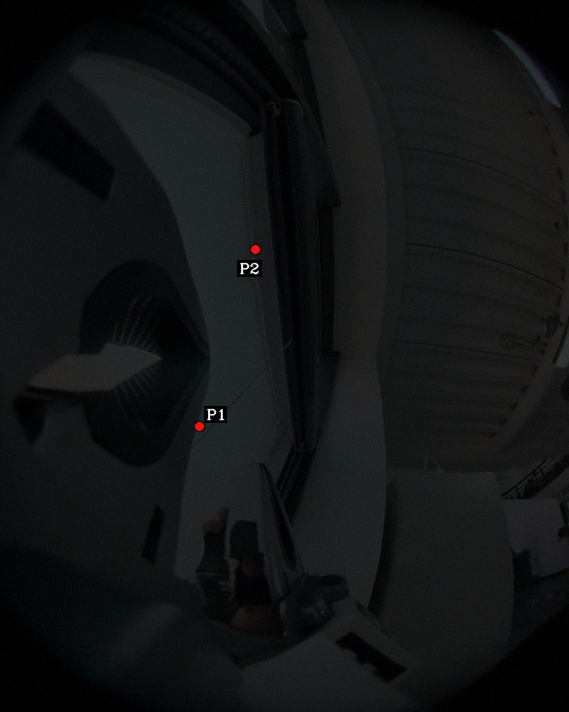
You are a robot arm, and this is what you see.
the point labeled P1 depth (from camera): 209 mm
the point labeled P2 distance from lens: 273 mm
